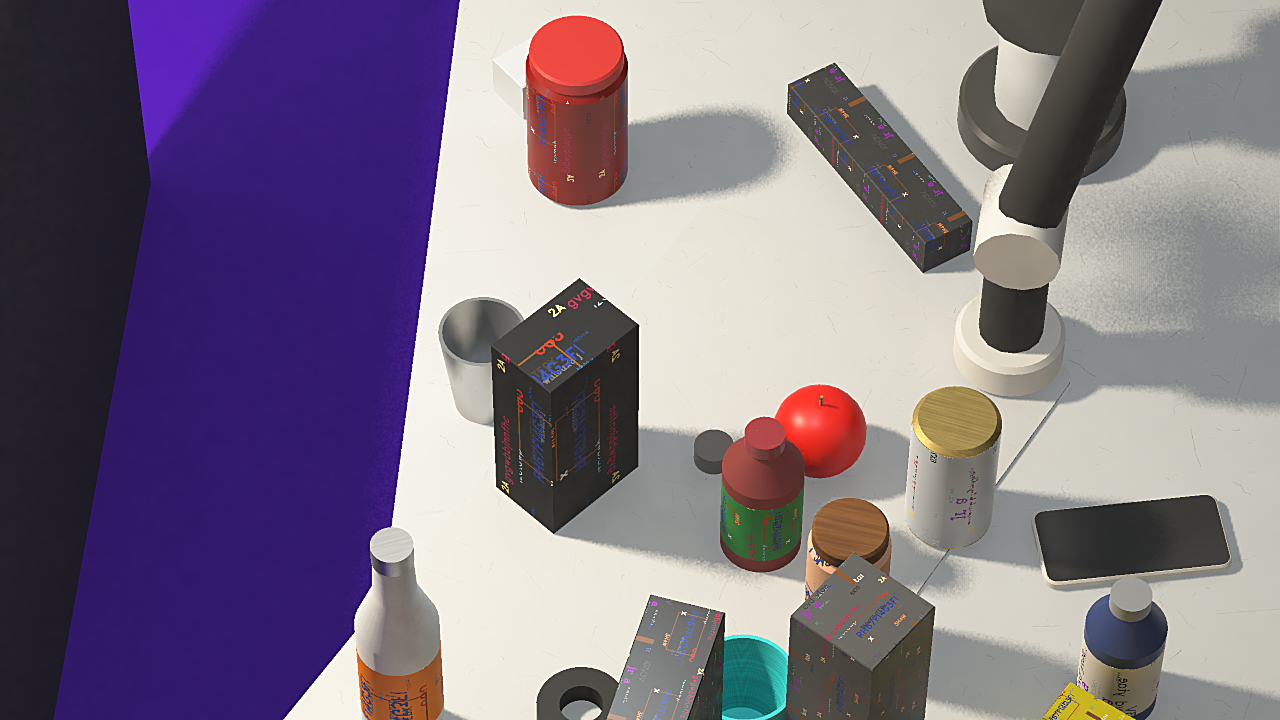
Tell me the distance between the camera and the cap at (711,450). Round it.
Answer: About 3.4 meters.
Tell me: the surface at (302,670) or the phone at (1131,541), which is nearer the camera?
Answer: The phone at (1131,541).
How far back from the lens is the surface at (583,69)? Round it.
Answer: About 3.5 meters.
